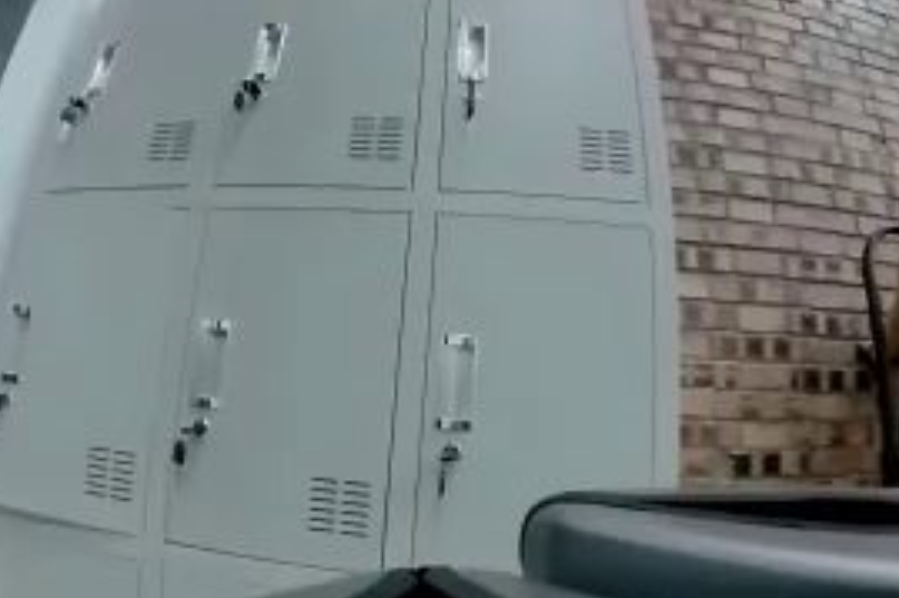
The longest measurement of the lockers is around 41.0 cm.
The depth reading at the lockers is 58.4 cm.
